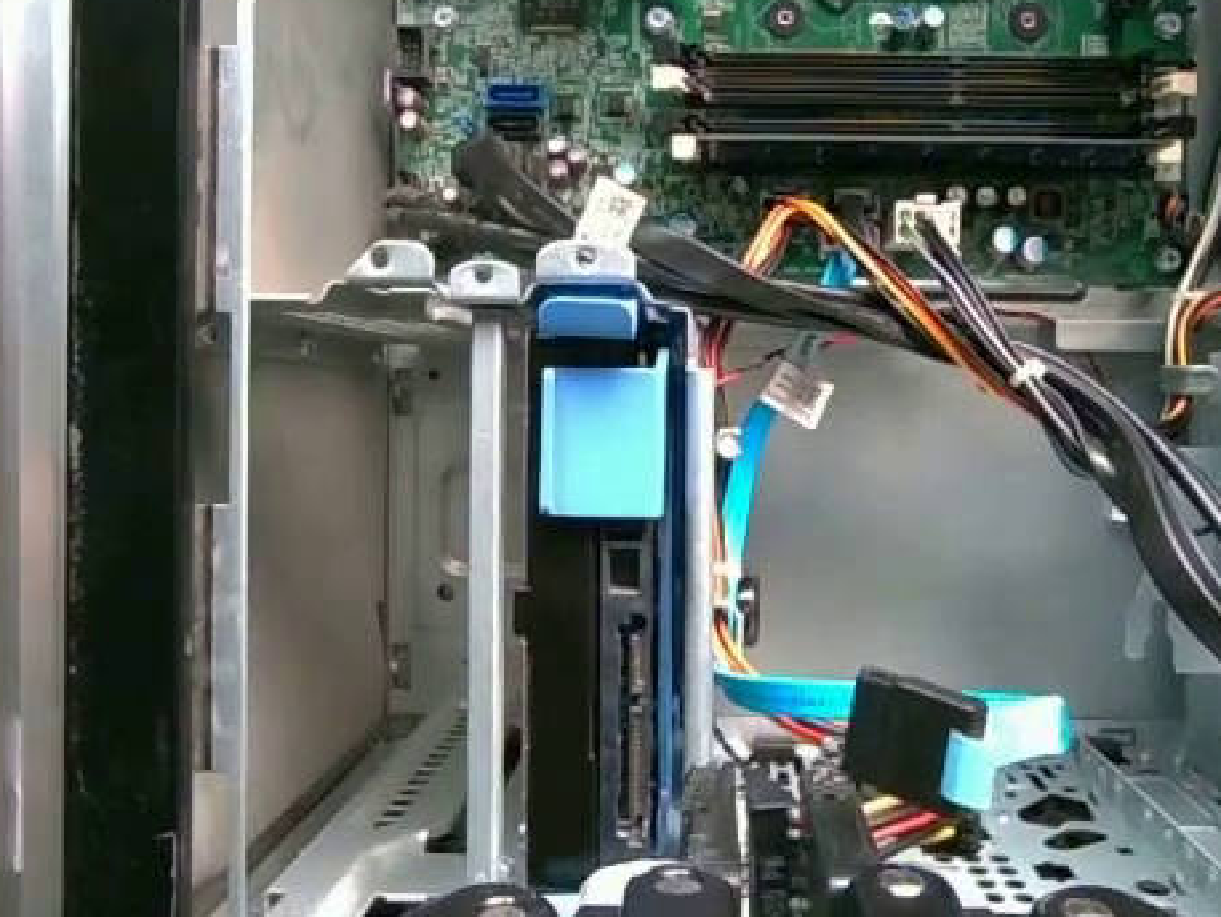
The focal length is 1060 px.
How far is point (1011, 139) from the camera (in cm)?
29.4
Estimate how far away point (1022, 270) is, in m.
0.325
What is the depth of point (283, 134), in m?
0.244
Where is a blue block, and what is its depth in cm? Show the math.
Location: (603, 414)
Opposite edges: (603, 369), (603, 518)
Apparent size = 518 − 369 = 149 px
Real size ≈ 2.6 cm
Distance from the camera = focal length × real size ÷ apparent size = 1060 × 2.6 ÷ 149 = 18.5 cm
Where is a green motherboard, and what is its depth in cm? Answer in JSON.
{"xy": [691, 27], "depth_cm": 32.4}
